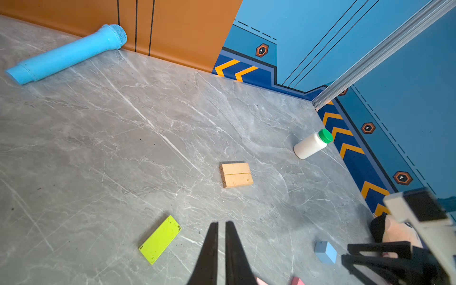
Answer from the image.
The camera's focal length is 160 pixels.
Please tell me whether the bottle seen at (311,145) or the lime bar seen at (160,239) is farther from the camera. bottle
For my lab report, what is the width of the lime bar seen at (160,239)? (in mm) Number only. 31
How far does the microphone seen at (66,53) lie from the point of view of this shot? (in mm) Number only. 313
